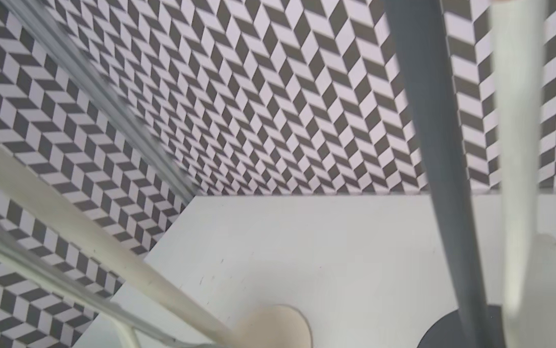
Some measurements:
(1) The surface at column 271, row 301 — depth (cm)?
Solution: about 43.6 cm
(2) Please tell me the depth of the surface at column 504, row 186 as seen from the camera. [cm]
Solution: about 12.0 cm
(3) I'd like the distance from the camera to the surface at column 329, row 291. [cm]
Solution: about 40.5 cm
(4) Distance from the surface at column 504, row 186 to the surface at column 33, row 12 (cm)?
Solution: about 71.0 cm
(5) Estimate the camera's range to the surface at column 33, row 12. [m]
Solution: about 0.620 m
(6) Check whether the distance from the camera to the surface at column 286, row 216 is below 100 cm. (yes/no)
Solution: yes
